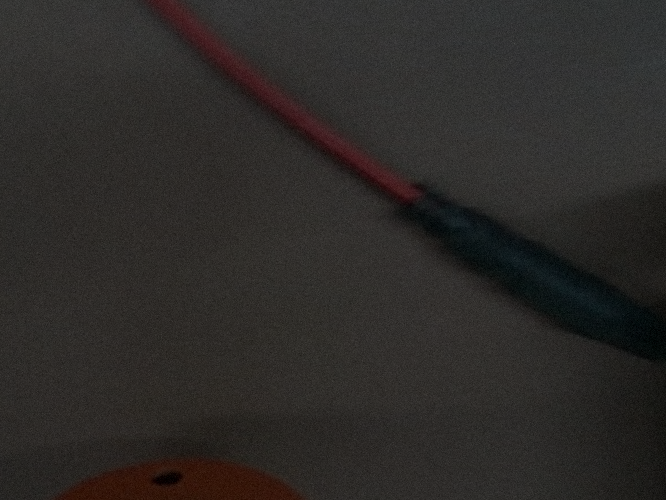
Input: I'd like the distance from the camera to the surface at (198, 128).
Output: 15.0 centimetres.
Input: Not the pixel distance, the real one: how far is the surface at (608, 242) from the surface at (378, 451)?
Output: 5.8 centimetres.
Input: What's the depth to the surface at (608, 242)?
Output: 16.9 centimetres.
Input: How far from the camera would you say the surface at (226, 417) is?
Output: 16.6 centimetres.
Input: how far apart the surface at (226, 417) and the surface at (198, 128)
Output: 5.5 centimetres.
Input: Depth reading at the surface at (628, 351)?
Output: 17.1 centimetres.
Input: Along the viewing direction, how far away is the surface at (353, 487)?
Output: 17.5 centimetres.
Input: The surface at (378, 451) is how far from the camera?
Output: 17.3 centimetres.
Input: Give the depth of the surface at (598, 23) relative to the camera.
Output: 15.7 centimetres.
